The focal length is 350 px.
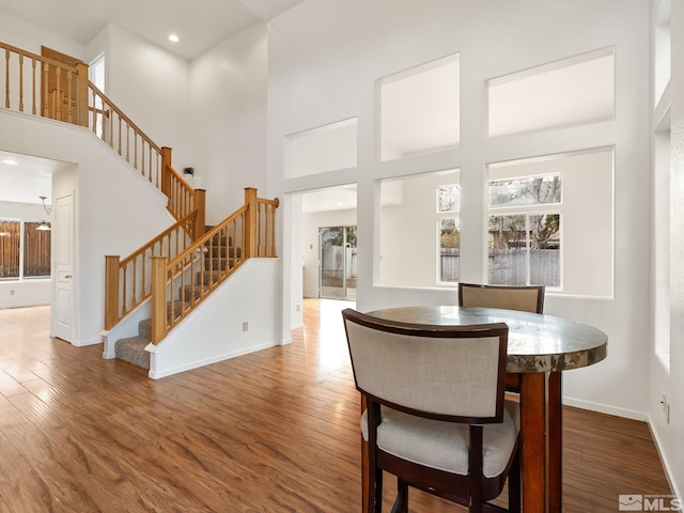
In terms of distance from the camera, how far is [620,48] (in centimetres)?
274

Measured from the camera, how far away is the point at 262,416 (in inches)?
109

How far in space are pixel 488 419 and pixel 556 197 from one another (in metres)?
6.95

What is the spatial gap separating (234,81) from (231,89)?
144 mm

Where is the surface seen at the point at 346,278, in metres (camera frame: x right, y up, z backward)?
(0.14, -0.65, -10.43)

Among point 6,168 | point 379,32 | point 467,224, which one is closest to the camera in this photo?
point 467,224

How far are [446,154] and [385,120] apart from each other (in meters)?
3.27

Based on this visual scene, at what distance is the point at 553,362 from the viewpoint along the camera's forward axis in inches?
43.1

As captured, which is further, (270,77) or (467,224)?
(270,77)

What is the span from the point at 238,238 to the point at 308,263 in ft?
17.0

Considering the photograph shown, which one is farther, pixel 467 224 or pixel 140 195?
pixel 140 195

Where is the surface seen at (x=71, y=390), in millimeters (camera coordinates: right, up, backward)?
(-2503, -1239, -3271)

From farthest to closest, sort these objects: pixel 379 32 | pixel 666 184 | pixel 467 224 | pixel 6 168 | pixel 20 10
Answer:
pixel 20 10 → pixel 6 168 → pixel 379 32 → pixel 467 224 → pixel 666 184

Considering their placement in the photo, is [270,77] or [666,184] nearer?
[666,184]

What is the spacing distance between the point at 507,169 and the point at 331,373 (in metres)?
5.63

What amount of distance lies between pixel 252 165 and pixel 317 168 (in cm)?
120

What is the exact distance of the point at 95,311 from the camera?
5039mm

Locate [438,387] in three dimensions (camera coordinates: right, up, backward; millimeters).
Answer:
(283, -383, -1035)

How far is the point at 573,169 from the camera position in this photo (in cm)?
643

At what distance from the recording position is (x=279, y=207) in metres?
5.04

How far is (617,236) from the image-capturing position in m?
2.75

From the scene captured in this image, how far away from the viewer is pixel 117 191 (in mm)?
5242

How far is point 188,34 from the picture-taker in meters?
6.64
